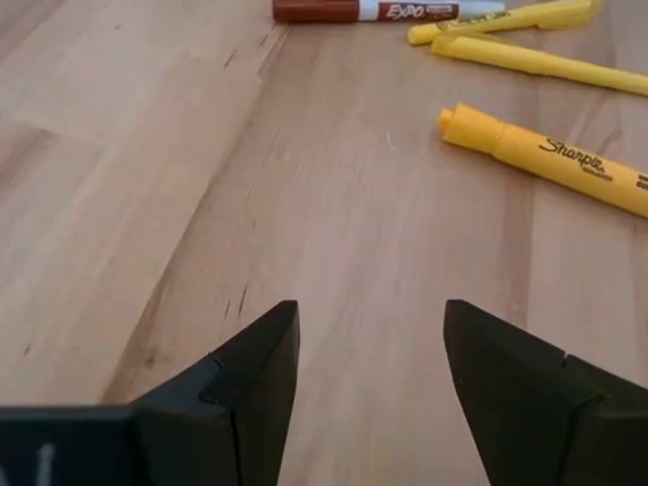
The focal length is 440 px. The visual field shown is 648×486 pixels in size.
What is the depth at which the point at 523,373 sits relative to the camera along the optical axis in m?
0.069

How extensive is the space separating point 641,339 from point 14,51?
307 mm

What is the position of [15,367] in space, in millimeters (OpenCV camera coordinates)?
(-101, 41, 144)

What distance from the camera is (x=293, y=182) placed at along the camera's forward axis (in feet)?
0.625

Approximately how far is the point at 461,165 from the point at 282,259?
9.8cm

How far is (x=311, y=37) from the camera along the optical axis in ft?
0.777

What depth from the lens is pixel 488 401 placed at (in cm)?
8.2

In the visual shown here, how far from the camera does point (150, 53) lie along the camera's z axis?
21.8cm

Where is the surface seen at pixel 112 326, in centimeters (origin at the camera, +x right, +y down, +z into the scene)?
(-7.4, 2.9, 15.4)

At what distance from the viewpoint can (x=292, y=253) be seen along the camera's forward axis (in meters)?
0.175

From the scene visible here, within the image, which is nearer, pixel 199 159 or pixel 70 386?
pixel 70 386

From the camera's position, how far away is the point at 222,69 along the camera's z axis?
0.218 m

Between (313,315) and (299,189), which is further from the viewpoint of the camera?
(299,189)

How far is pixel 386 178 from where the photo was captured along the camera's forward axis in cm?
19.7

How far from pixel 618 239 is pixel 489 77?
108mm

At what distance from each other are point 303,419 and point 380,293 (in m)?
0.055

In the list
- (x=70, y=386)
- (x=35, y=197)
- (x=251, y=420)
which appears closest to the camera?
(x=251, y=420)

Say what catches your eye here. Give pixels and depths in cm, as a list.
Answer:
- lone highlighter (570, 161): 19.5 cm
